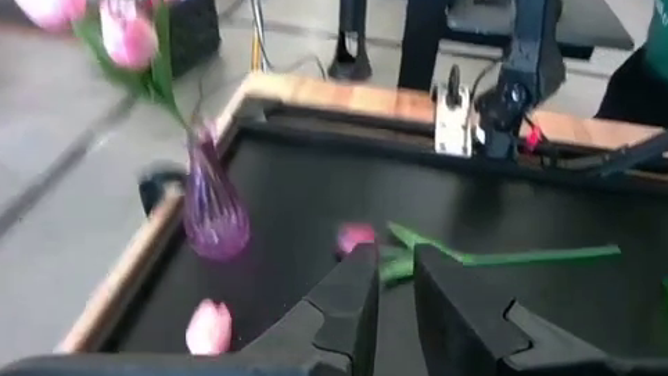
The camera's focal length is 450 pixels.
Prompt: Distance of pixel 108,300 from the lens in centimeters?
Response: 43.5 cm.

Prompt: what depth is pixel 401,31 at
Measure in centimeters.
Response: 285.0 cm.

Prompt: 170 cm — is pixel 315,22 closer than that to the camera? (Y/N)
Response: N.

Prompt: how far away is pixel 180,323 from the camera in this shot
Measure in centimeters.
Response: 43.5 cm.

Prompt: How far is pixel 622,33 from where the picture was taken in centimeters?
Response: 83.6 cm.

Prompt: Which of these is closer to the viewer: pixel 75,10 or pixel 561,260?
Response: Pixel 75,10.

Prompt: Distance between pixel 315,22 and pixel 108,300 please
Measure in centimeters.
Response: 273.9 cm.

